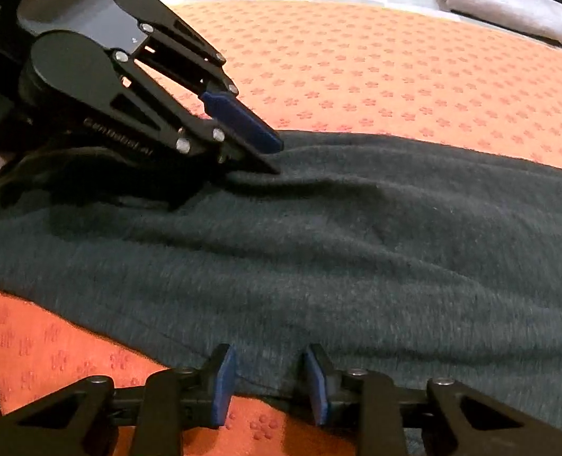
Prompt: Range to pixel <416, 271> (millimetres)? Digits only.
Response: 178

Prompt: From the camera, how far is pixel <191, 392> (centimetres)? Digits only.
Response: 9.0

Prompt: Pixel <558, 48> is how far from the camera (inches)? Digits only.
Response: 15.8

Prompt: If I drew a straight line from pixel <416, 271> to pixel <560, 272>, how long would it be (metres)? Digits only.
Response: 0.087

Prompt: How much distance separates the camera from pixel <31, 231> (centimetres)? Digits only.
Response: 21.8

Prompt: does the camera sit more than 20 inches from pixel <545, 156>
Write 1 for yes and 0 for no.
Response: 0

